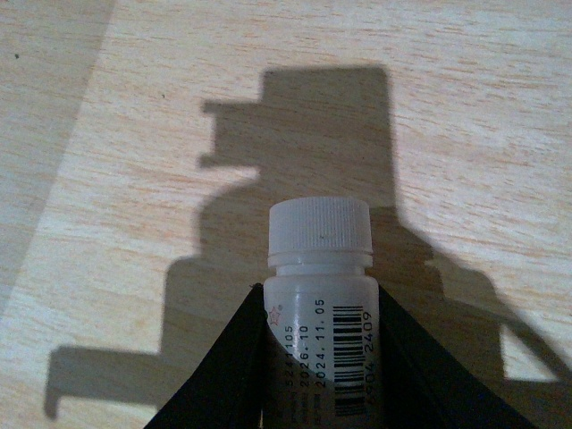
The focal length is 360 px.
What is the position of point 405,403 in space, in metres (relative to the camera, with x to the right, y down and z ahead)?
(0.025, 0.039, 0.074)

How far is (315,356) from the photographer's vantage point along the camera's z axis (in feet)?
0.252

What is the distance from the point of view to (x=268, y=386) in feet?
0.264

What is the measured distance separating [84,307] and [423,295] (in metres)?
0.107

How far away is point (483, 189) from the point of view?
0.106 metres

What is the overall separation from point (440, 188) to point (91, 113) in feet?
0.412

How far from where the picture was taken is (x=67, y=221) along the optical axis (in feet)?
0.405

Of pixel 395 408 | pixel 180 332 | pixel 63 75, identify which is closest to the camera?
pixel 395 408

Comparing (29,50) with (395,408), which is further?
(29,50)

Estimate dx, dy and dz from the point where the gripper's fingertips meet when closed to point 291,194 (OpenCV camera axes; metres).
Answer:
(-0.006, -0.030, 0.014)

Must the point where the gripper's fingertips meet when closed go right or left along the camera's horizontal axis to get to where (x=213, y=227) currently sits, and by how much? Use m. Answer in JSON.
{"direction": "left", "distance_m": 0.032}

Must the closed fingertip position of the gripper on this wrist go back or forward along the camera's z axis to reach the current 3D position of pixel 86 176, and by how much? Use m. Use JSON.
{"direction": "forward", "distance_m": 0.026}

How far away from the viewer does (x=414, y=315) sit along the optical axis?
10.2cm

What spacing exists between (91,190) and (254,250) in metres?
0.063

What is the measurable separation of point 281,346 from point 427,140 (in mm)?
77

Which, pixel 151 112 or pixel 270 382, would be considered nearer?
pixel 270 382

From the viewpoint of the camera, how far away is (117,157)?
4.97 inches

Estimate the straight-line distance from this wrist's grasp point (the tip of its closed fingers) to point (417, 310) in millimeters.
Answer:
30

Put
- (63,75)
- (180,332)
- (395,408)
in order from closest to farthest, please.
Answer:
(395,408) < (180,332) < (63,75)

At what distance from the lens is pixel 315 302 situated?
0.259ft

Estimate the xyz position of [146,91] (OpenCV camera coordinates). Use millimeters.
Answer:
(-52, -47, 130)

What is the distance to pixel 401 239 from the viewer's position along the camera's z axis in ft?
0.350

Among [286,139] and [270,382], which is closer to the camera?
[270,382]

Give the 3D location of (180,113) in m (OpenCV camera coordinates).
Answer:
(-0.038, -0.037, 0.126)

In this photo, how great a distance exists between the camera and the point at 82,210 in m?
0.124

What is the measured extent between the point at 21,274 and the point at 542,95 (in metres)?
0.181
